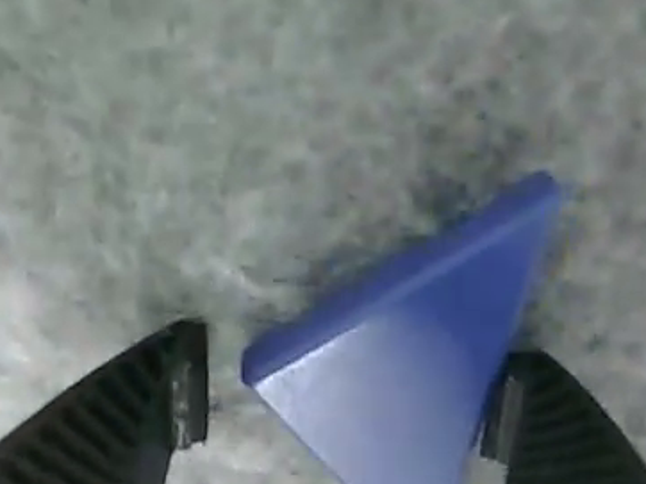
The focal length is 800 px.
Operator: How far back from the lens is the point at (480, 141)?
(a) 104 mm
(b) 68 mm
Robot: (a) 104 mm
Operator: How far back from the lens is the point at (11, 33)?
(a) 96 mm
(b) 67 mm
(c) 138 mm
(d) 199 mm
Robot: (a) 96 mm
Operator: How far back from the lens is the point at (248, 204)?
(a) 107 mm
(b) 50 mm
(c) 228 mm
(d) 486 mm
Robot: (a) 107 mm
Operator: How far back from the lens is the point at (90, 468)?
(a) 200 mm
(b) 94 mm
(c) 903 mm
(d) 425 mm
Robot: (b) 94 mm
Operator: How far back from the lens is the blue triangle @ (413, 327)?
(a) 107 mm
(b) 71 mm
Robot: (a) 107 mm
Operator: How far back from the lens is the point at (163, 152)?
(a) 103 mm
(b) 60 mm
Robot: (a) 103 mm
